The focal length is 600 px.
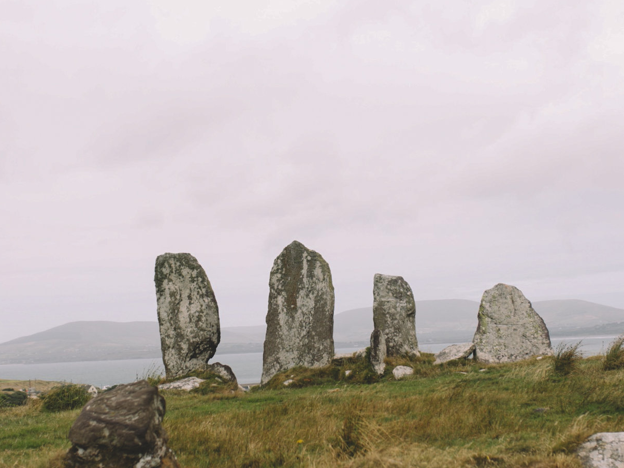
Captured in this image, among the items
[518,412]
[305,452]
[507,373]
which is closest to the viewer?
[305,452]

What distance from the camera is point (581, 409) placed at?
10141 millimetres

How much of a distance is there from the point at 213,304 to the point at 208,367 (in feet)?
9.06

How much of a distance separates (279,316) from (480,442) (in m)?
14.9

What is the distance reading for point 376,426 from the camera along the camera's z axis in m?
8.75

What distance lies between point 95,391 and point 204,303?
246 inches

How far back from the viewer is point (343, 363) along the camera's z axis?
2056cm

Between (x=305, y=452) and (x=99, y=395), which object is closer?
(x=99, y=395)

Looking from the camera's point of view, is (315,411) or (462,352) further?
(462,352)

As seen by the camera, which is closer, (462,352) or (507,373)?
(507,373)

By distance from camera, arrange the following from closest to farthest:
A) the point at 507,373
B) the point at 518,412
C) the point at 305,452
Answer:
1. the point at 305,452
2. the point at 518,412
3. the point at 507,373

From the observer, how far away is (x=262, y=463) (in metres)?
8.20

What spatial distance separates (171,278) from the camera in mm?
22795

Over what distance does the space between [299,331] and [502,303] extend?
7594mm

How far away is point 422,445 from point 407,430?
3.41ft

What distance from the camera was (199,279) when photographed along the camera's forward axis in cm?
2285

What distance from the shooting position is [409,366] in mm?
19473

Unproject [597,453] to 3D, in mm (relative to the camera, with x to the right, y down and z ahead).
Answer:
(3180, 2462, 6618)

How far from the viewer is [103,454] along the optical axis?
6.23 metres

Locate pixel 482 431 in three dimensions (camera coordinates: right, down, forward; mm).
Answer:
(2570, 2990, 8968)

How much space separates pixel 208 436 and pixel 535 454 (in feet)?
16.3

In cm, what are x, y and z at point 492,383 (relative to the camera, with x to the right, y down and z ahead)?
(427, 358, 1407)

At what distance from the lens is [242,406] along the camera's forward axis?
13.9 m
